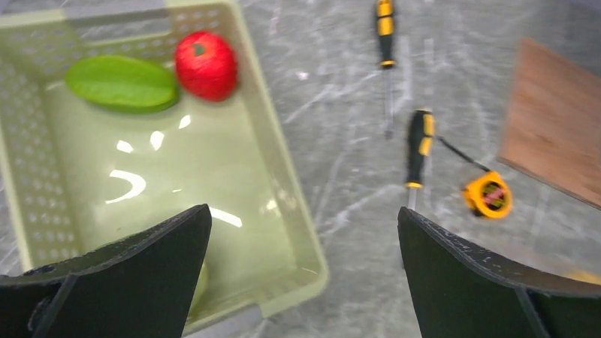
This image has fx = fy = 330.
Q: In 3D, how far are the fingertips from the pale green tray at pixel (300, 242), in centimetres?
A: 18.3cm
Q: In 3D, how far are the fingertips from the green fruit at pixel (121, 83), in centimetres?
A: 26.0cm
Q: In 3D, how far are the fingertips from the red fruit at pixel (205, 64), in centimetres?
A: 22.8cm
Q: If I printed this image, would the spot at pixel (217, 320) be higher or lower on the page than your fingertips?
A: lower
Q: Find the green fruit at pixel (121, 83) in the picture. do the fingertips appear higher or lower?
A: lower
